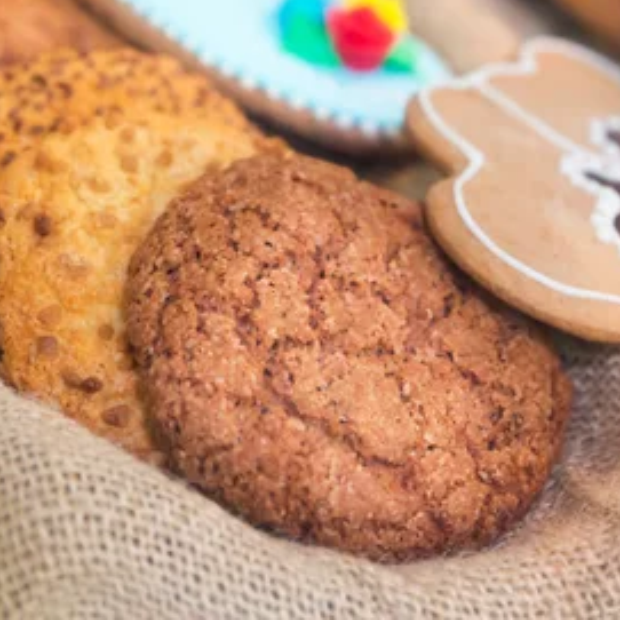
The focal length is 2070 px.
**I'm about to grab the round oatmeal cookie at 339,367. How wide is it (inches)? No need to be exact.**
3 inches.

**Find the distance between the round oatmeal cookie at 339,367 and the blue icing cookie at 236,28. (in inches) No need to be exact.**
4 inches.

**please estimate depth for the blue icing cookie at 236,28
(in inches) No need to be exact.**
17 inches.

